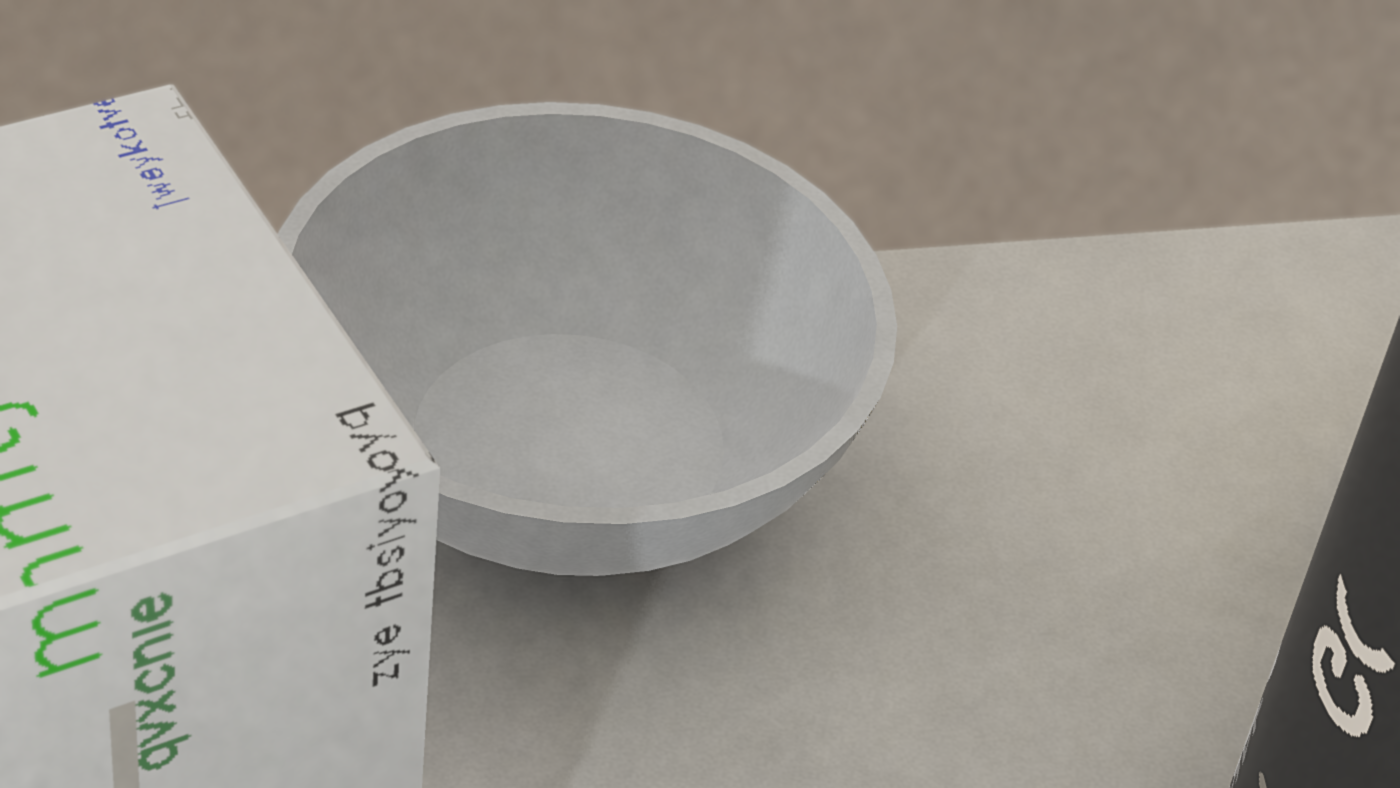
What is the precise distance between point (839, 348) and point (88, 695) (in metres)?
0.19

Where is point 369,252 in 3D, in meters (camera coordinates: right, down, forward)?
(-0.050, -0.022, 0.434)

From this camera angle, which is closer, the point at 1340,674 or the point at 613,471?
the point at 1340,674

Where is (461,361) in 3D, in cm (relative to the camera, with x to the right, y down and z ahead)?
(-3.7, -0.5, 44.2)

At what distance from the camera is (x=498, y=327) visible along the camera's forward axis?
1.465 feet

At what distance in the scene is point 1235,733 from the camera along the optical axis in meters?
0.41

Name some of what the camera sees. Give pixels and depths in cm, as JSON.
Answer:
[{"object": "bowl", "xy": [601, 326], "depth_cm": 44.9}]

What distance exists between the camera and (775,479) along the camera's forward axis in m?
0.39

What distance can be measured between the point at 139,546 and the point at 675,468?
184mm

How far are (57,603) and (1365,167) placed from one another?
28.74 inches

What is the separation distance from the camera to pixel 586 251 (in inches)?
17.74

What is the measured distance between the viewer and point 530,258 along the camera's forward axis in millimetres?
449

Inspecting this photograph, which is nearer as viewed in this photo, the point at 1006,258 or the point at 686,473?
the point at 686,473

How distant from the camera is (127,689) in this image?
0.26 m

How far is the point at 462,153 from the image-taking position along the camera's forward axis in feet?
1.45

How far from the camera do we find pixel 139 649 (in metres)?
0.26

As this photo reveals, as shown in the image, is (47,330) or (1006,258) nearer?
(47,330)

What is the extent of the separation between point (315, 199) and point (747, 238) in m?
0.07
